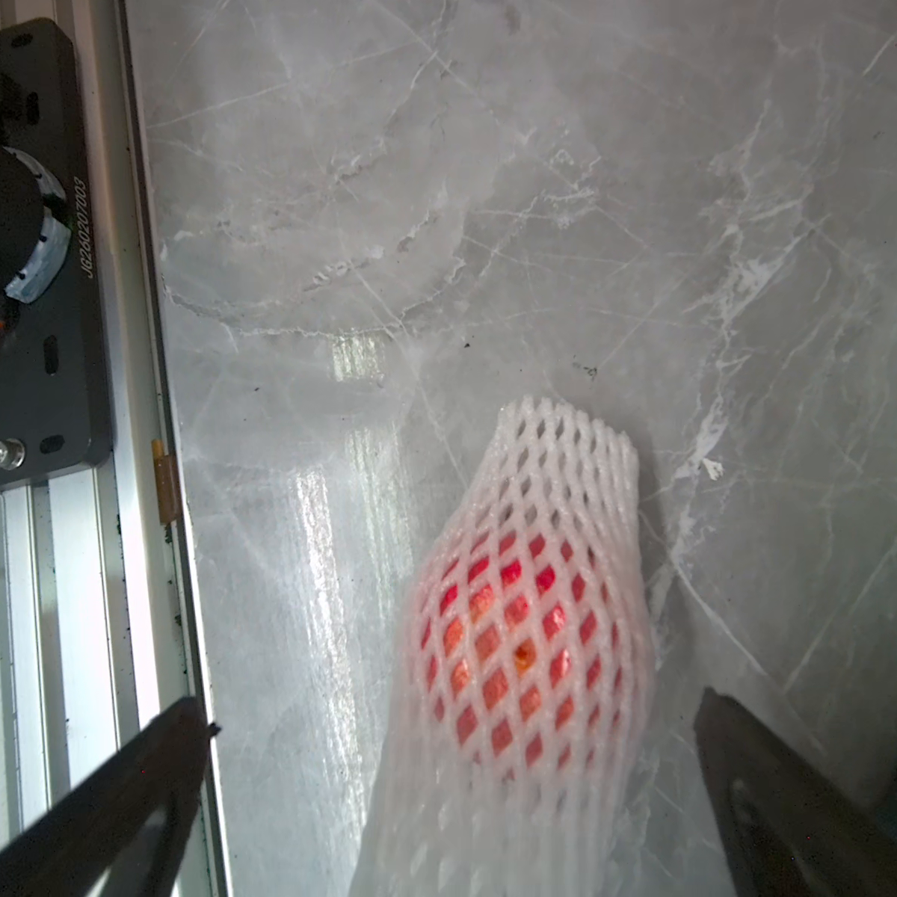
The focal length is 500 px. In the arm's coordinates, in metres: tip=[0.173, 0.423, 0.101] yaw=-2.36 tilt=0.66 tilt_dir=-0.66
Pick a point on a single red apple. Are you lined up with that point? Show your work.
Single red apple: pixel (516, 649)
Where the gripper would land if it went straight down: (471, 670)
Offset right in the picture ~ 0.012 m
Offset up in the picture ~ 0.005 m
Picture right, in the arm's axes = (cos(yaw), sin(yaw)) = (cos(-2.36), sin(-2.36)) = (-0.710, -0.704)
Picture up, in the arm's axes = (-sin(yaw), cos(yaw)) = (0.704, -0.710)
Move = offset right * picture right + offset up * picture up = 0.012 * (-0.710, -0.704) + 0.005 * (0.704, -0.710) = (-0.005, -0.012) m
Goal = tip + move = (0.173, 0.423) + (-0.005, -0.012) = (0.168, 0.411) m
Distance to move = sqrt((-0.005)**2 + (-0.012)**2) = 0.013 m
Lined up (within 0.02 m)? 0.013 < 0.02, so yes
